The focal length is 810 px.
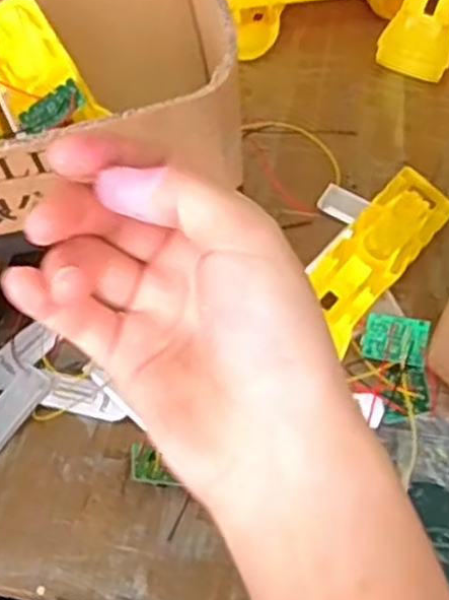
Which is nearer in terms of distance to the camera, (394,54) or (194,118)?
(194,118)

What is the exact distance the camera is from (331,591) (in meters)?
0.22

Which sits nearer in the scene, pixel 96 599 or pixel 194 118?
pixel 194 118

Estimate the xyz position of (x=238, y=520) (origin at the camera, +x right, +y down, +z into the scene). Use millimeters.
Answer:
(4, 62, 228)

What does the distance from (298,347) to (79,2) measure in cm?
36.5

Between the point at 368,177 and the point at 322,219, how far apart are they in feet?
0.17

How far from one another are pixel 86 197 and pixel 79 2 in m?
0.30

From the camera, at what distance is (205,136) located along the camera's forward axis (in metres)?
0.35

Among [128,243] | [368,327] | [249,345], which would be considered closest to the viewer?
[249,345]

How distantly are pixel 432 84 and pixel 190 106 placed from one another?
12.76 inches

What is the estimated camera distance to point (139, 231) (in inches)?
10.38

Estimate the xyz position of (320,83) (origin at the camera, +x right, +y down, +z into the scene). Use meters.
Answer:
(0.072, -0.161, 0.599)

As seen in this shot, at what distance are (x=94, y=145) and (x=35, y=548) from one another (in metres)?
0.26

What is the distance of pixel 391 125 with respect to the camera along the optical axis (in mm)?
571

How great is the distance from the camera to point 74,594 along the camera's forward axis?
1.355ft

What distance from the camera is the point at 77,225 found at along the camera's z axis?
9.96 inches

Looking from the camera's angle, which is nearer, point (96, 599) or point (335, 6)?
point (96, 599)

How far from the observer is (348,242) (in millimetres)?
474

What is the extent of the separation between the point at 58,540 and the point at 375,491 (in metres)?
0.25

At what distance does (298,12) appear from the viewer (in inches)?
25.50

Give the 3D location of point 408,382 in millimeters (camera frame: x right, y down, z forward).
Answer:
(101, 45, 442)

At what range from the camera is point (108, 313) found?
264 millimetres

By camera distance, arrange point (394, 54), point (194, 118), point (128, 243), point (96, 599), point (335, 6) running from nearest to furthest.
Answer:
point (128, 243)
point (194, 118)
point (96, 599)
point (394, 54)
point (335, 6)
